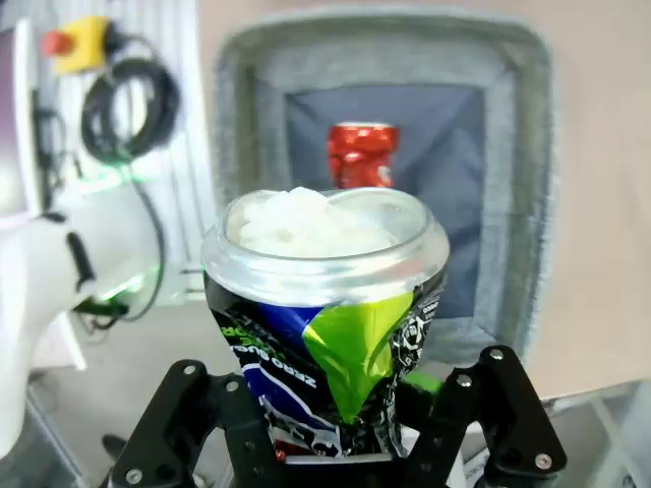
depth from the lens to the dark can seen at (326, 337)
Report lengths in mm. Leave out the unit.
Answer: 97
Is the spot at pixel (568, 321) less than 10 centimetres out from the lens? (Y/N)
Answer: N
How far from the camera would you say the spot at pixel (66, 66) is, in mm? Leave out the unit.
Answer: 376
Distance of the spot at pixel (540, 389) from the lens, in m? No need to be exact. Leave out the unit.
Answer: 0.34
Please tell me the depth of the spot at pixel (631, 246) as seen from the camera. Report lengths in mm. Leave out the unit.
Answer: 280
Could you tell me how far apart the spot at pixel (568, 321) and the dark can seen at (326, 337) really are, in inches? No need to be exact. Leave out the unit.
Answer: 13
